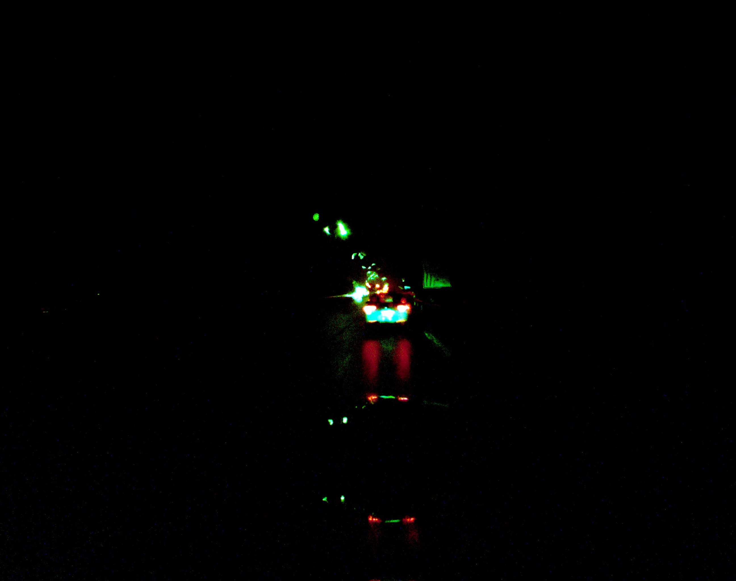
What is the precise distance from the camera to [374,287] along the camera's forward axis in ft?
203

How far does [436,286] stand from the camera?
2129 cm

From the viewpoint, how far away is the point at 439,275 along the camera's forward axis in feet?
69.9

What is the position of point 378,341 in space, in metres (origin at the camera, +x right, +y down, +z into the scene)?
(0.20, 1.85, 9.80)

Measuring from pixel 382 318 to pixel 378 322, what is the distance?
0.74 feet

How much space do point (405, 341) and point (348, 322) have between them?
582cm

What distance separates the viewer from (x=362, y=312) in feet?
32.8

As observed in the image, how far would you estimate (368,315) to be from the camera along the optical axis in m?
9.96

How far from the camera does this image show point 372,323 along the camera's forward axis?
9869 mm

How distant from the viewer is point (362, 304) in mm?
10083

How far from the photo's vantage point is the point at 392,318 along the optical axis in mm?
9861

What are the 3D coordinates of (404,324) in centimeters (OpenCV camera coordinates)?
(113, 125, 987)

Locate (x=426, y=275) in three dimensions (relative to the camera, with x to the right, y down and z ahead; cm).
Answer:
(411, -106, 2134)

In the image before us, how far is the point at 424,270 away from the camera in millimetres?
21365
